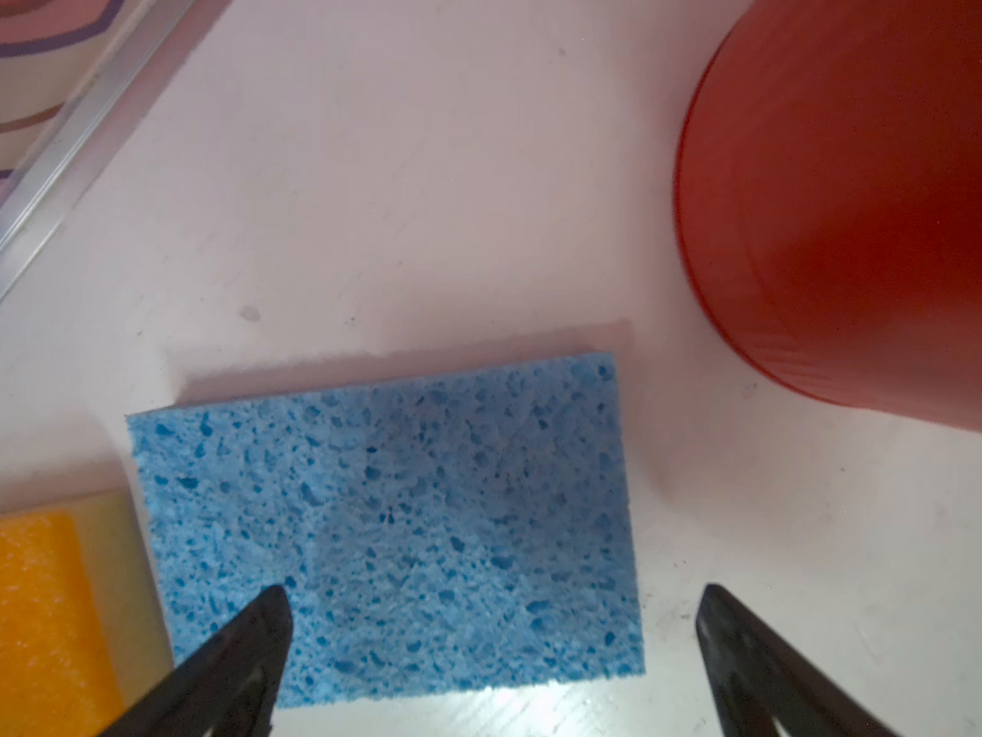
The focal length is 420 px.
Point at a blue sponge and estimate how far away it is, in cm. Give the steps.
Location: (427, 503)
Endpoints: (156, 561), (627, 512)
Span in the image = sqrt((627 - 156)^2 + (561 - 512)^2) = 474 px
True span ≈ 11.8 cm
Depth = focal length * true span / span in the image = 420 * 11.8 / 474 = 10.5 cm
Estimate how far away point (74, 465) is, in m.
0.120
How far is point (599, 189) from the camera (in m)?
0.109
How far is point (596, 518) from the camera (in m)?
0.102
